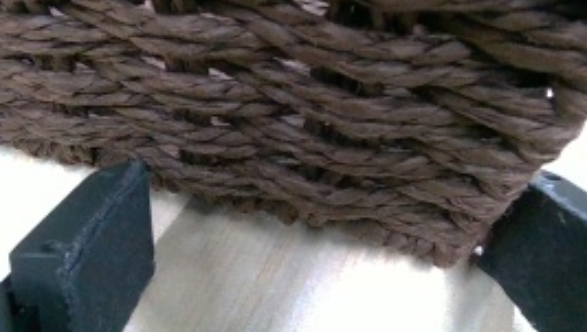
**The spot at (209, 269) is further than the spot at (533, 205) by how much?**
The camera's distance to the spot at (209, 269) is greater than its distance to the spot at (533, 205) by 28 mm.

**Is the spot at (399, 262) or is the spot at (183, 126) the farther one from the camera?**
Of the spot at (399, 262) and the spot at (183, 126), the one with the larger depth is the spot at (399, 262).

**If I drew a straight line from the spot at (447, 286) to the spot at (438, 311), how long would it be?**
Measured in 3D, the distance from the spot at (447, 286) to the spot at (438, 311) is 6 mm.

**depth of the spot at (104, 157)**
The range from the camera to the spot at (104, 157) is 95 mm.

**What distance is there between the spot at (399, 262) and the spot at (104, 157)?**
In the real scene, the spot at (399, 262) and the spot at (104, 157) are separated by 66 mm, point to point.

**Could you estimate how far the spot at (438, 311) is from the camera?**
The distance between the lens and the spot at (438, 311) is 101 mm.

**Say the depth of the spot at (447, 286).**
As far as I can tell, the spot at (447, 286) is 103 mm from the camera.

